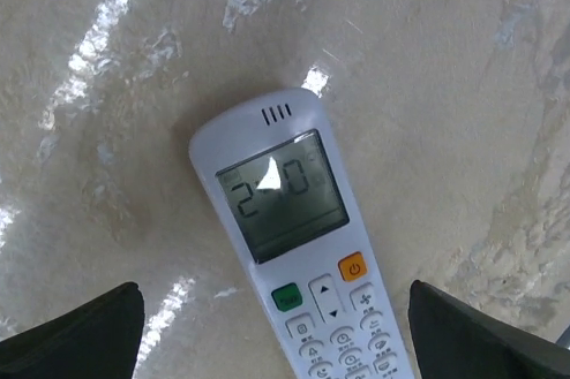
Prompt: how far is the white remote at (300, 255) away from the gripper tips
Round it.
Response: roughly 2 centimeters

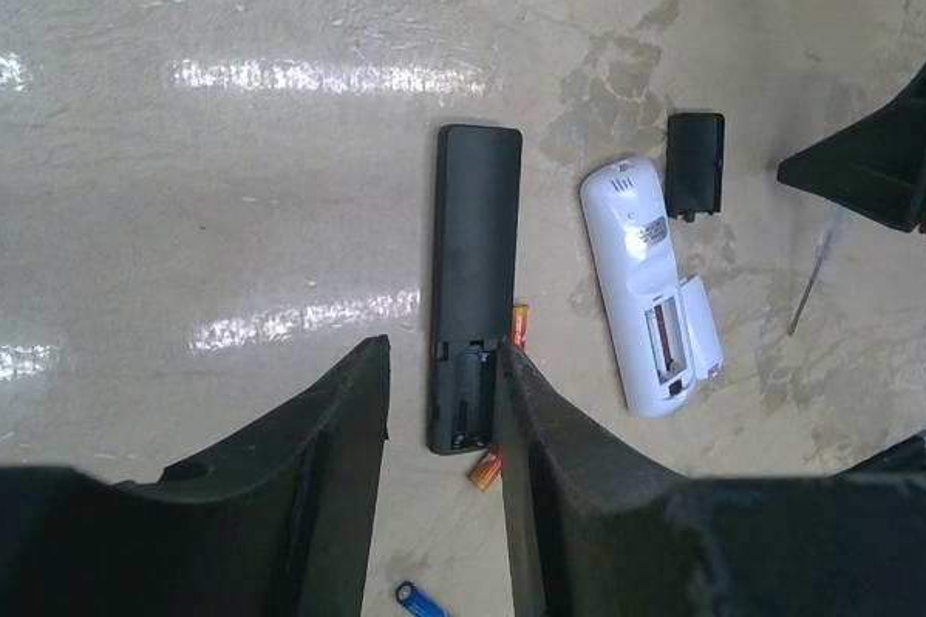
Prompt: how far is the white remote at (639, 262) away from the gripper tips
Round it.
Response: roughly 18 centimeters

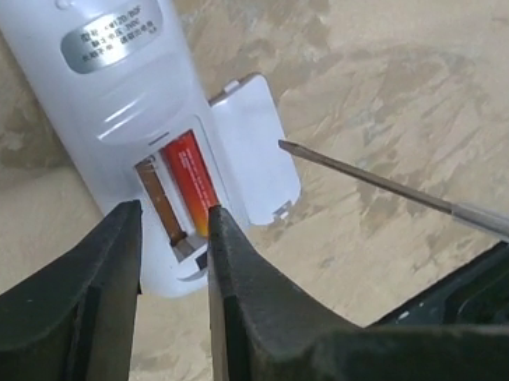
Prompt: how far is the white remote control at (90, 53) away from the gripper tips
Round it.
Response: roughly 5 centimeters

